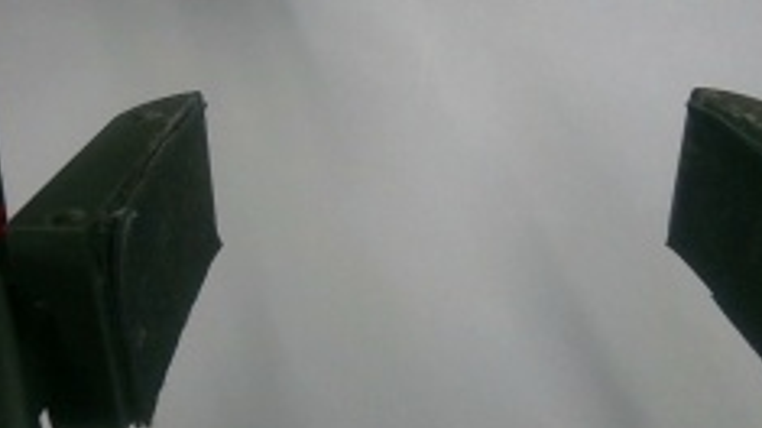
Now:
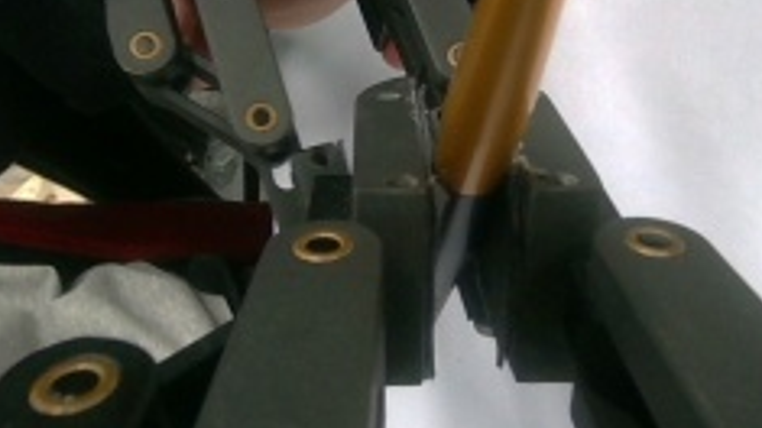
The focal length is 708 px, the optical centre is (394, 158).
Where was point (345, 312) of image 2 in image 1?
on the gripper
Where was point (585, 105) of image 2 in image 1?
out of view
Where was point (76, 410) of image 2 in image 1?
on the gripper
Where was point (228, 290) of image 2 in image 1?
out of view
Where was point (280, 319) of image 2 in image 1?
on the gripper
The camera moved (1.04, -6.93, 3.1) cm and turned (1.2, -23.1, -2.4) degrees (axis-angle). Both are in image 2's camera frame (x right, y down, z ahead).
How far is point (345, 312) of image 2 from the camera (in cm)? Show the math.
Same point in image 1: it moves with the camera, so can't triangulate
Estimated depth ≈ 6.5 cm
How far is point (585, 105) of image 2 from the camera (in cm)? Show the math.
Same point in image 1: out of view, so can't triangulate
Estimated depth ≈ 21.7 cm
